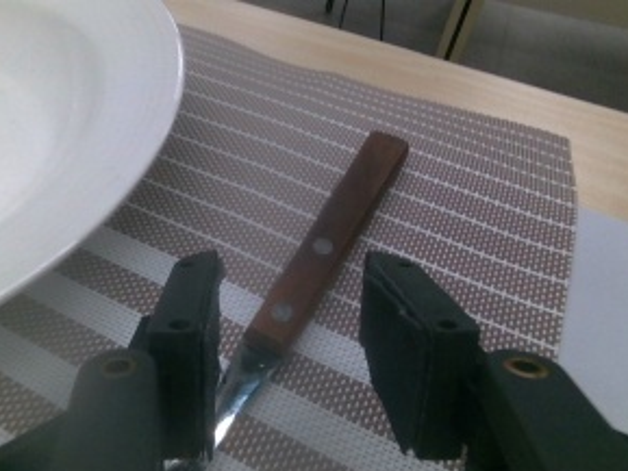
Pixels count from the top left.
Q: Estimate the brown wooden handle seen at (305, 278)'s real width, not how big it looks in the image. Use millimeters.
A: 13 millimeters, roughly.
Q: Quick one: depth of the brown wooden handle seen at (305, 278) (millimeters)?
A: It's 140 millimeters away.
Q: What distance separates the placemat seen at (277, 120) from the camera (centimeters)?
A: The camera is 19.5 centimeters from the placemat seen at (277, 120).
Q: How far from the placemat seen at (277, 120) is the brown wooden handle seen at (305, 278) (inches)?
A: About 3.3 inches.
